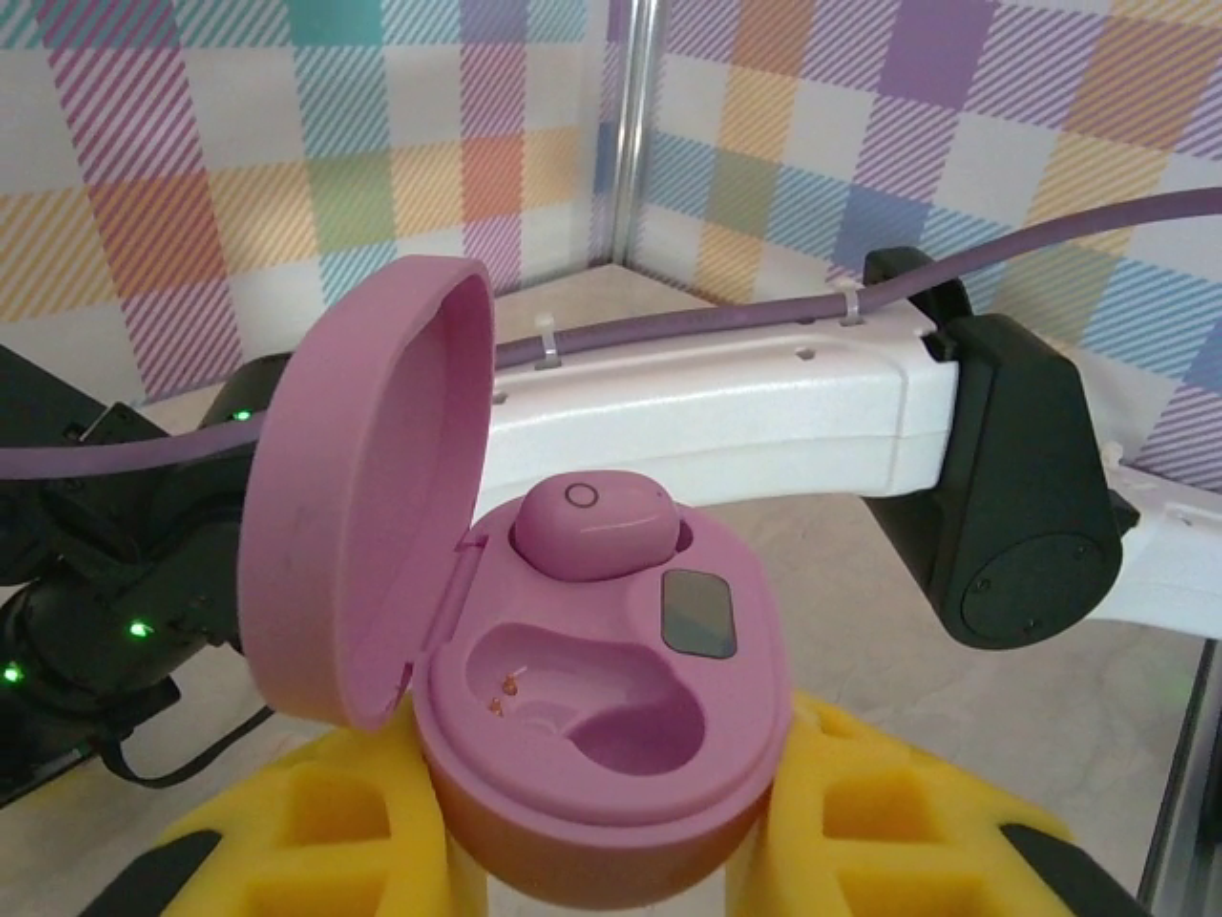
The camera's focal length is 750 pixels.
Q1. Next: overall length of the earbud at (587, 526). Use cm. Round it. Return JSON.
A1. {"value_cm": 2}

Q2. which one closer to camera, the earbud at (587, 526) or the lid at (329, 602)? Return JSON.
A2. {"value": "lid"}

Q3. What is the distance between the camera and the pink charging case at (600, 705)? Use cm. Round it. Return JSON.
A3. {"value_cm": 8}

